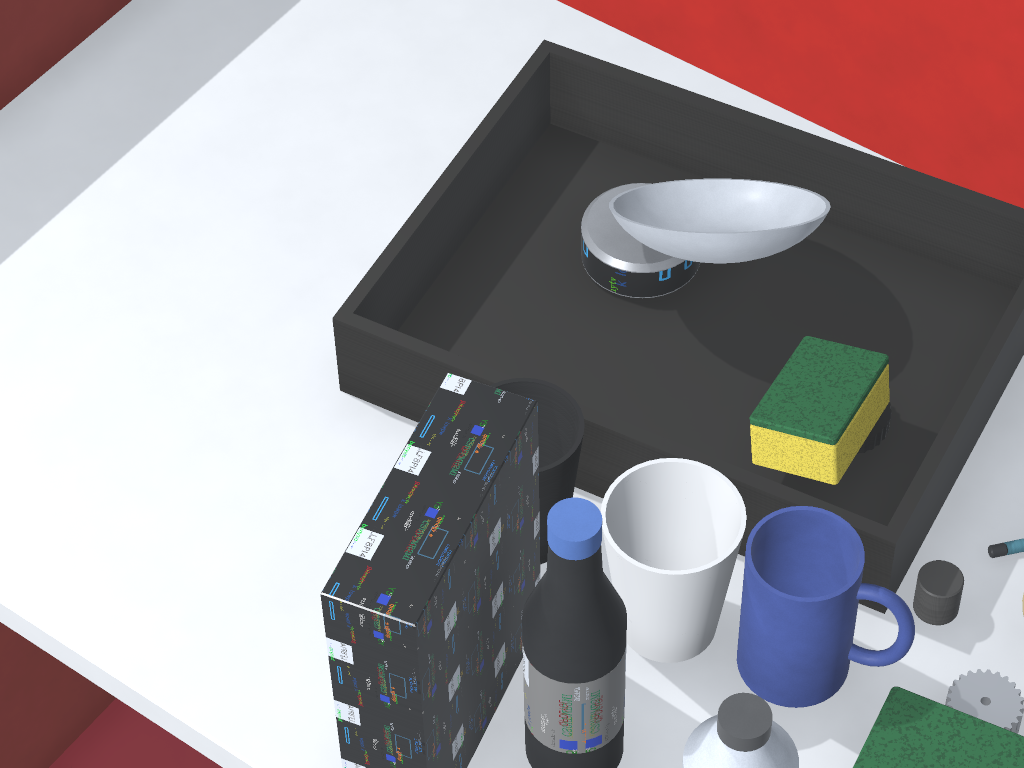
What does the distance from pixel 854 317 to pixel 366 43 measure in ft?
1.48

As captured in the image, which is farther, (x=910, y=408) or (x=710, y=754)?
(x=910, y=408)

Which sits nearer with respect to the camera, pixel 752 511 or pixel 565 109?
pixel 752 511

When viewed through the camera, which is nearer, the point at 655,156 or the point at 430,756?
the point at 430,756

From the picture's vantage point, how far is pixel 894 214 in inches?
72.67

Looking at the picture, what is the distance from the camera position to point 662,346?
1.82 m

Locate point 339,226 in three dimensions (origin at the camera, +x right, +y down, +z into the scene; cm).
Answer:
(-12.4, -11.3, 189.8)

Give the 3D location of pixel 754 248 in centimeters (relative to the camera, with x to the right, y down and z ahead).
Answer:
(15.9, -8.9, 173.4)

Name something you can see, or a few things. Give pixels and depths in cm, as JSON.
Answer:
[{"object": "box", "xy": [437, 584], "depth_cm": 142.5}, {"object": "sponge", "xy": [820, 409], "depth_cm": 169.2}]

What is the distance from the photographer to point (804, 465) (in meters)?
1.69

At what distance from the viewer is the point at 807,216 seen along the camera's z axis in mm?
1806

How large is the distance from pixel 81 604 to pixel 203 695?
0.11m

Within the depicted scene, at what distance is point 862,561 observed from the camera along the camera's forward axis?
5.125 ft

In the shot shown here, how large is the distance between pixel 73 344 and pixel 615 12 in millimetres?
628

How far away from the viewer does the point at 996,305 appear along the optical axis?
1.83 meters

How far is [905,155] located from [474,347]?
0.49m

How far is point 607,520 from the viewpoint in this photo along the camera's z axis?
5.239 feet

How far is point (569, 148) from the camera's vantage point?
1.94 m
